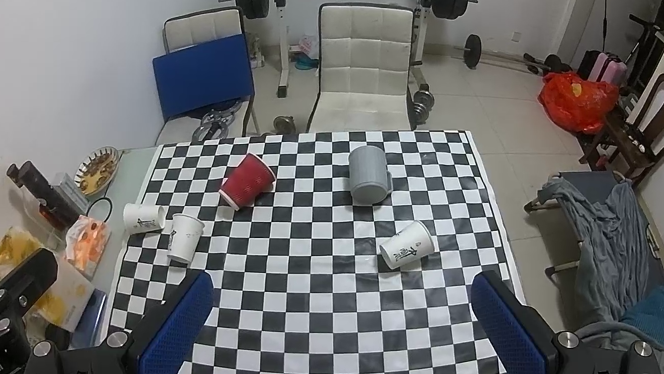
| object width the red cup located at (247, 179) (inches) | 3.2 |
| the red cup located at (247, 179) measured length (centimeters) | 12.3 |
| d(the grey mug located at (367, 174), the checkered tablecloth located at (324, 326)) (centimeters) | 31.9 |
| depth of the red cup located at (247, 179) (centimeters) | 66.0 |
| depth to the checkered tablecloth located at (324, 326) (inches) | 21.2 |
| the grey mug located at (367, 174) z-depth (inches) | 25.8 |
